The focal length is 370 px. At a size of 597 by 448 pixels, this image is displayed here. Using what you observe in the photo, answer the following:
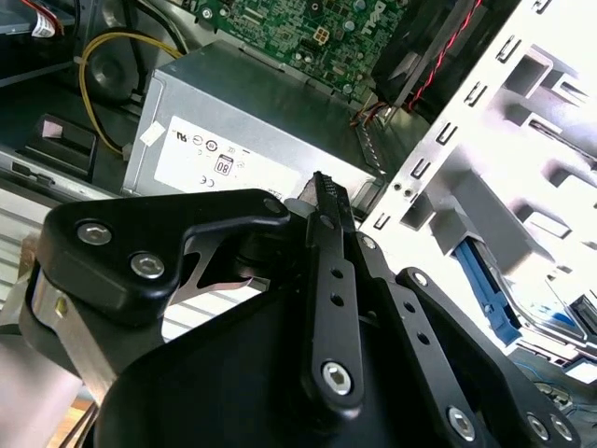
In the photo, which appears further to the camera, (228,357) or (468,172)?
(468,172)

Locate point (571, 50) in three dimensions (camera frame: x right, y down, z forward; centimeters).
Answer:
(23.5, -14.6, 31.3)

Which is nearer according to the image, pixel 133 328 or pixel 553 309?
pixel 133 328

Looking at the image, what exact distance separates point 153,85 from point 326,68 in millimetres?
170

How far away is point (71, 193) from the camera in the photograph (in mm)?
217

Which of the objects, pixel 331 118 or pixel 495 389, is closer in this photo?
pixel 495 389

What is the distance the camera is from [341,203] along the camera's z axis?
0.471ft

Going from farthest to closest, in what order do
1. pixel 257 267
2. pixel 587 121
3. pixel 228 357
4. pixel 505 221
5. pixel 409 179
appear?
pixel 587 121 → pixel 505 221 → pixel 409 179 → pixel 257 267 → pixel 228 357

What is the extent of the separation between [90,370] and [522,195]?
42.0cm

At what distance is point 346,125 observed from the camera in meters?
0.274

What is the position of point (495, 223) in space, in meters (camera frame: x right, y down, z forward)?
(0.165, 0.002, 0.305)

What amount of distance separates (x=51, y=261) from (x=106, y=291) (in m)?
0.014

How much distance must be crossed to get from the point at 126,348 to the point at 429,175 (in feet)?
0.563

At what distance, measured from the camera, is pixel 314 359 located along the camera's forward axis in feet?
0.211

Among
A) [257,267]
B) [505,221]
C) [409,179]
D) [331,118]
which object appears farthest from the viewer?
[505,221]

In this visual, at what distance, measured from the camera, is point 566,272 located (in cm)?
44.2

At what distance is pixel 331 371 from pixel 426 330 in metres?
0.033

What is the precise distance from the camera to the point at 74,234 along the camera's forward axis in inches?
2.87

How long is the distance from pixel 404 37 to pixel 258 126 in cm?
11.0

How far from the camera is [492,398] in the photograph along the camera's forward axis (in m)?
0.083

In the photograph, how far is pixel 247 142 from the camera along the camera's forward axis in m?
0.206

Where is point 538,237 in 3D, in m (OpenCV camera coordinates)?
(0.267, 0.018, 0.405)

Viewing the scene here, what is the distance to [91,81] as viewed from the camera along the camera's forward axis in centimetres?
33.5
